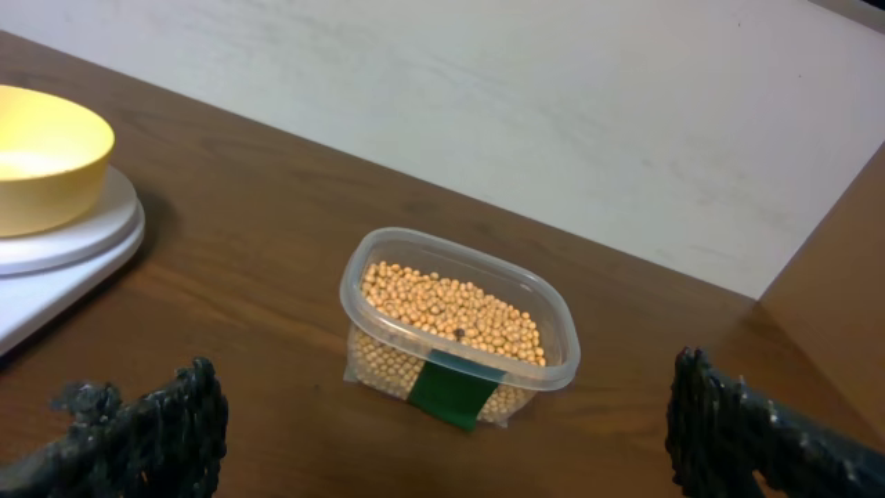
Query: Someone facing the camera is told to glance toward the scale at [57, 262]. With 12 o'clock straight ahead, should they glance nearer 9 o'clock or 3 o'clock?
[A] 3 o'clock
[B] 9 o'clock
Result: A
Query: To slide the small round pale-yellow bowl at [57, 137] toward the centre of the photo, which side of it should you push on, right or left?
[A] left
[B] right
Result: A
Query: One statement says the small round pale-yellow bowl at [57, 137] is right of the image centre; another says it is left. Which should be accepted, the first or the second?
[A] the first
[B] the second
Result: B
